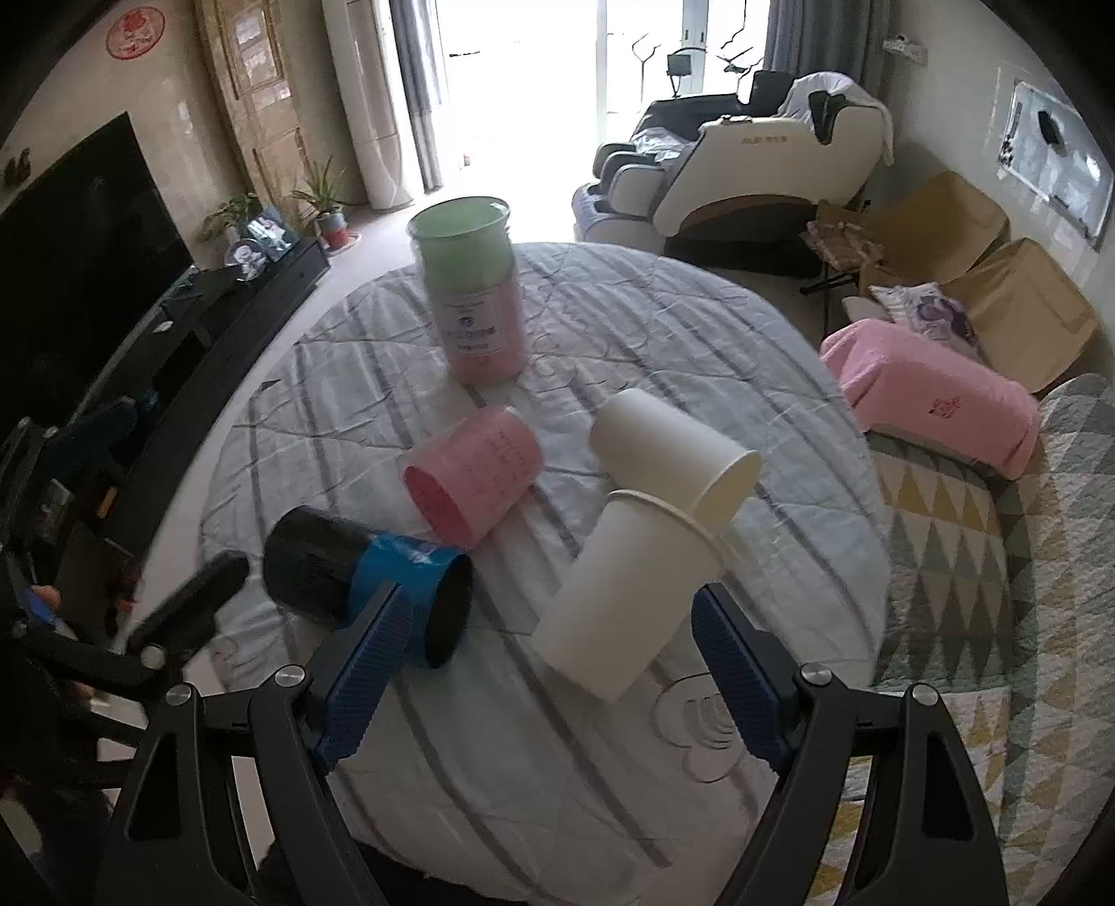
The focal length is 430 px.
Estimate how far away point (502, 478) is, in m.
0.231
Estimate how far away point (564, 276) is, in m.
0.396
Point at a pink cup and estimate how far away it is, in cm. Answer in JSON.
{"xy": [474, 480], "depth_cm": 21.9}
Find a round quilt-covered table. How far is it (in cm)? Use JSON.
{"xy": [628, 334], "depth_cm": 34.5}
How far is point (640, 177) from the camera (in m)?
1.307
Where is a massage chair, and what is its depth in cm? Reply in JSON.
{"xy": [739, 174], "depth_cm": 116.6}
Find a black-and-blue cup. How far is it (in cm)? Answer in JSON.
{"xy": [363, 581], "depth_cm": 18.2}
